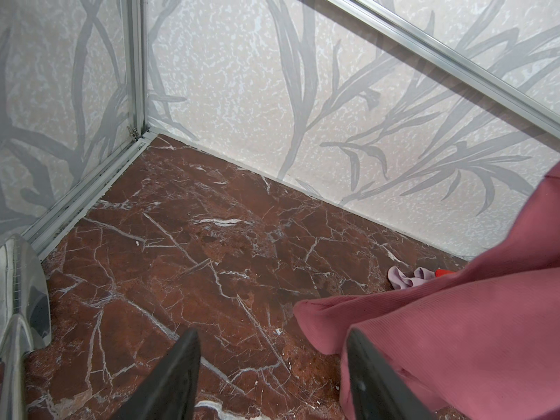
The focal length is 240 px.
- What's the distance from my viewpoint to the spot at pixel (393, 61)? Reply in plain English.
- Around 0.473 m.
- Roughly how far is the spot at pixel (520, 70) from the spot at pixel (219, 400) in the actual scene? Reply in plain English.
- roughly 0.755 m
- Estimate how far from the lens the spot at pixel (496, 227) is. Reply in plain English.
- Roughly 0.727 m.
